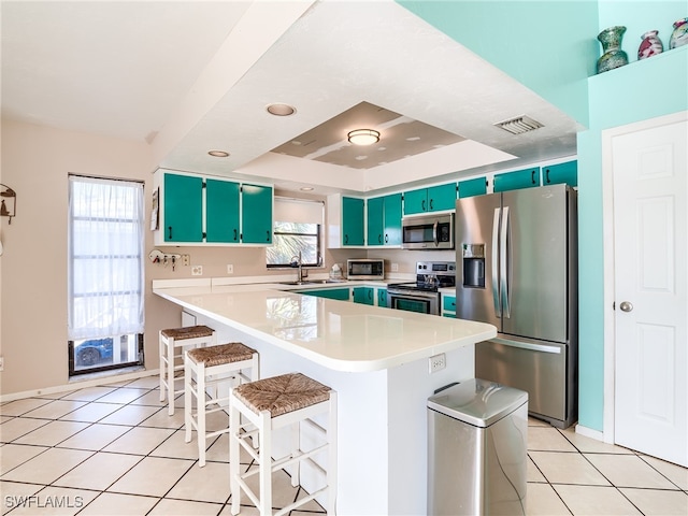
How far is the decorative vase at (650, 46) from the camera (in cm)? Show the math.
Endpoints: (650, 30), (650, 57)
Physical size ≈ 17.0 cm
Size in pixels = 57 - 30 = 27 px
Focal length ≈ 350 px
Distance from the camera = focal length × physical size / size in pixels = 350 × 17.0 / 27 = 220.4 cm
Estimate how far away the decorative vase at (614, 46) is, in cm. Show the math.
Endpoints: (612, 26), (612, 69)
Physical size ≈ 28.9 cm
Size in pixels = 69 - 26 = 43 px
Distance from the camera = focal length × physical size / size in pixels = 350 × 28.9 / 43 = 235.2 cm
